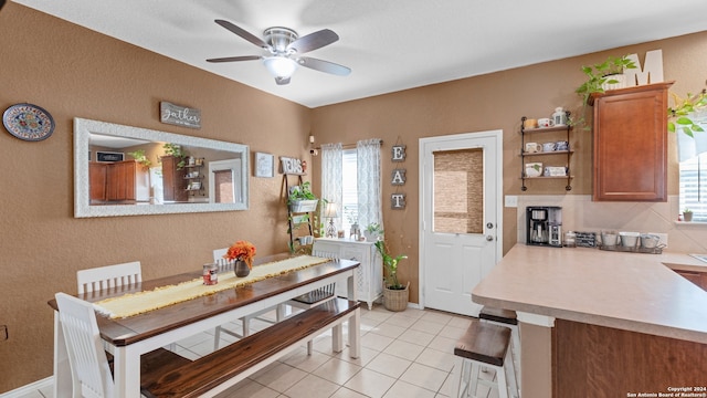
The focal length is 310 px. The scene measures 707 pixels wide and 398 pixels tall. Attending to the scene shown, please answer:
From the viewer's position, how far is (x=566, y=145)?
9.74 feet

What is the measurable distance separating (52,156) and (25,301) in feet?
3.49

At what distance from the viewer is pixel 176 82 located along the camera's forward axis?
308 centimetres

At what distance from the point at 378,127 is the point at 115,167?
2.90m

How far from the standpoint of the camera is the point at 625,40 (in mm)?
2725

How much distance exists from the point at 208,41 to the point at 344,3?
1.31 m

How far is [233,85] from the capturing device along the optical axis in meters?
3.62

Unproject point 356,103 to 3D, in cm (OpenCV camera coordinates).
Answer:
(4, -134, 435)

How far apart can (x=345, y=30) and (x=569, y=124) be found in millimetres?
2236

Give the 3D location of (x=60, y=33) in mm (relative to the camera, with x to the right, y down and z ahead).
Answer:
(-2244, -1264, 2371)

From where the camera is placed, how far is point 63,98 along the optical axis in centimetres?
239

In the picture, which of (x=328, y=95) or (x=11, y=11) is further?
(x=328, y=95)

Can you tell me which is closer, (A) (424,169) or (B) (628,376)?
(B) (628,376)

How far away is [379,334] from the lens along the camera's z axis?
3195mm

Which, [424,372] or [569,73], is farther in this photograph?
[569,73]

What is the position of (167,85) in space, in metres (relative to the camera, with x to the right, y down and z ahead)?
(-1.81, -1.10, 3.01)

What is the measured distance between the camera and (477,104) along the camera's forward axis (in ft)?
11.4

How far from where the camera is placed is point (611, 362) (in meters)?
1.39

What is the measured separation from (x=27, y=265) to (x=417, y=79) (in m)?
3.88

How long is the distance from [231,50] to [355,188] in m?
2.29

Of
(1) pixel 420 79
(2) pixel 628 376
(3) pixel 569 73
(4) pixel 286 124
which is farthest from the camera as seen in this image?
(4) pixel 286 124

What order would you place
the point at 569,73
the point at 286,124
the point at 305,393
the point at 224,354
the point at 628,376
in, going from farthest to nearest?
the point at 286,124
the point at 569,73
the point at 305,393
the point at 224,354
the point at 628,376

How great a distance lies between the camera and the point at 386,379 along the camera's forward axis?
95.3 inches
